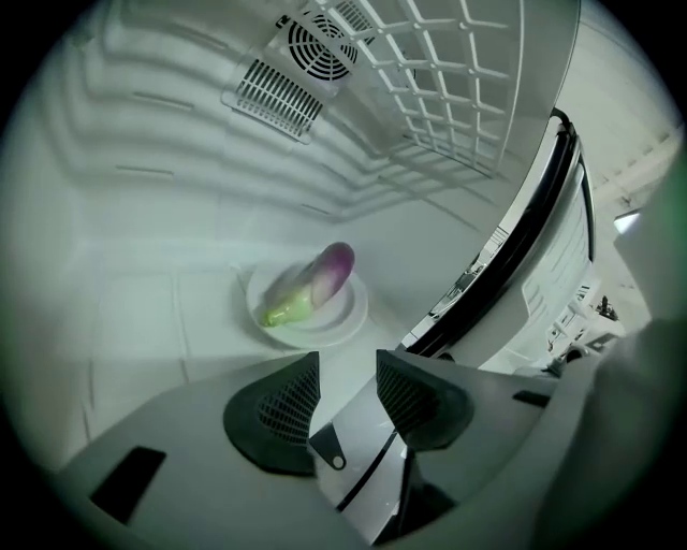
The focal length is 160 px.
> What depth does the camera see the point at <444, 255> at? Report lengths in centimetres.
About 20.1 centimetres.
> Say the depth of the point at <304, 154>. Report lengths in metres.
About 0.165 metres.
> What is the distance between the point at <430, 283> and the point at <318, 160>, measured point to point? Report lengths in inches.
About 8.9 inches.
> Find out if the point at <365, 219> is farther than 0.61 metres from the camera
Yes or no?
No.
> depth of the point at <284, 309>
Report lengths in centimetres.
About 12.8 centimetres.
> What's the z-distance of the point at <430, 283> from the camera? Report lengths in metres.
About 0.214 metres.
